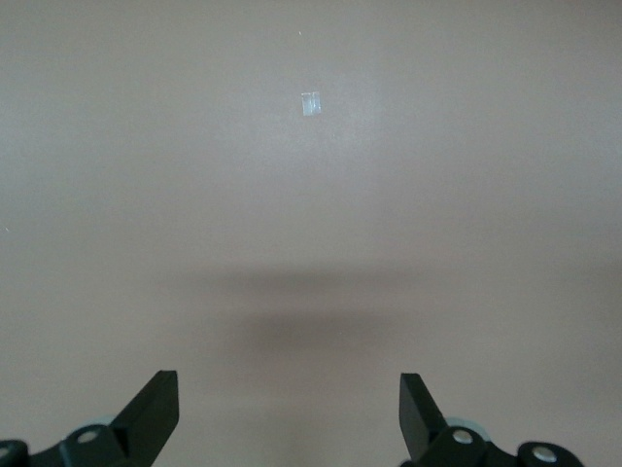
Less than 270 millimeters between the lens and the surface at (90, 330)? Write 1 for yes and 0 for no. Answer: 0
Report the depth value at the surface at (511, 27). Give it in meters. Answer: 0.494 meters
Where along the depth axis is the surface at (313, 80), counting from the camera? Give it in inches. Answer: 20.0 inches
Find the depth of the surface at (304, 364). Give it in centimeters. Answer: 57.5 centimeters
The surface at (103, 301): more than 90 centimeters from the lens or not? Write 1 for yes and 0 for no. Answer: 0
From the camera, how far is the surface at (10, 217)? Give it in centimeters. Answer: 54.2 centimeters
